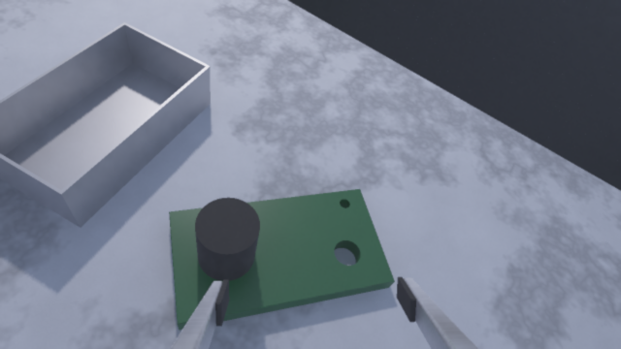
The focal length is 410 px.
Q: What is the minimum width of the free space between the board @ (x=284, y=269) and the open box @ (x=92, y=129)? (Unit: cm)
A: 4.5
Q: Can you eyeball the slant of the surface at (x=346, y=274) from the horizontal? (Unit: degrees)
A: 0
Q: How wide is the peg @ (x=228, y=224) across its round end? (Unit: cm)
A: 3.7
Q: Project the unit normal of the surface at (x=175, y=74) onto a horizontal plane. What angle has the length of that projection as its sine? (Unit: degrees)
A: 90
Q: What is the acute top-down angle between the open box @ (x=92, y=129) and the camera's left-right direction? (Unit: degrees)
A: 63
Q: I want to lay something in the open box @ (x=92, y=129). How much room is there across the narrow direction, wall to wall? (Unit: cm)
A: 8.0
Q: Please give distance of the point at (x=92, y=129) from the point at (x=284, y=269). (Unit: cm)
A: 18.8
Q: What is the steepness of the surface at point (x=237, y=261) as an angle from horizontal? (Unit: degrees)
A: 90
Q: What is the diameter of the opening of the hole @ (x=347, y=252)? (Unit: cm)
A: 1.9
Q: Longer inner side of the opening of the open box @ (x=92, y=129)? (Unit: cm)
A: 14.2
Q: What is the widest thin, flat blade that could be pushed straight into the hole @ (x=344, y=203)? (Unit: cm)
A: 0.8
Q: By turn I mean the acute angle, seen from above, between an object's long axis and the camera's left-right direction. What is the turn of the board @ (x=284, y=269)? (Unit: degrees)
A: 15
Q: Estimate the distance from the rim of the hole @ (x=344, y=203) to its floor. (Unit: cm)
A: 0.5
